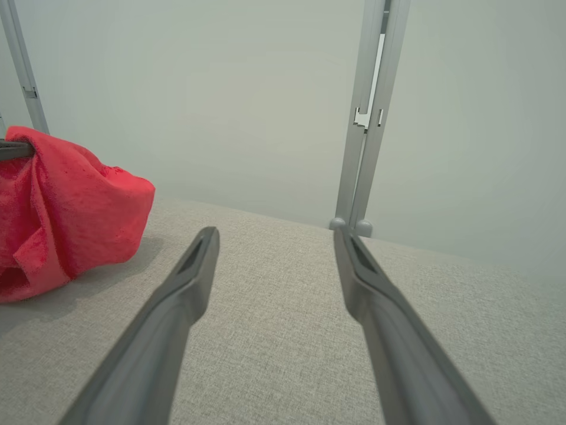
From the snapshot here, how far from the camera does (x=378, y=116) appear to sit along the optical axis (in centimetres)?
59.5

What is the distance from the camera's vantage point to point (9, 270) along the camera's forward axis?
24.1 centimetres

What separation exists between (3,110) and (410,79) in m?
1.05

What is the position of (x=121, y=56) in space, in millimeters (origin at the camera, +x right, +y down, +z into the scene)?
(-402, -388, 690)

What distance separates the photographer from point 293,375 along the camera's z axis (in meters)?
0.21

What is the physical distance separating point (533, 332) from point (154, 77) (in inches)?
32.08

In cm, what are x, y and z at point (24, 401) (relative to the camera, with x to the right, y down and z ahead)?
(-17.6, 12.9, 18.0)

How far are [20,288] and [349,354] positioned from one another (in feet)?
0.94

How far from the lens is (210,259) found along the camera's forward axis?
9.3 cm

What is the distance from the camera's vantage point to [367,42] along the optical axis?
1.786 feet

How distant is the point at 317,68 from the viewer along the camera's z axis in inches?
22.93

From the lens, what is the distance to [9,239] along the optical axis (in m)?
0.21

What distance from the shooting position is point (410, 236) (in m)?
0.68

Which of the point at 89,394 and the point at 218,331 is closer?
the point at 89,394

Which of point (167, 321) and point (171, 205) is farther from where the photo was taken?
point (171, 205)

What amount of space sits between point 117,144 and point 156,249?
631 mm

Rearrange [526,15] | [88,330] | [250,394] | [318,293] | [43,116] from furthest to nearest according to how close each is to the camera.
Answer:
1. [43,116]
2. [526,15]
3. [318,293]
4. [88,330]
5. [250,394]
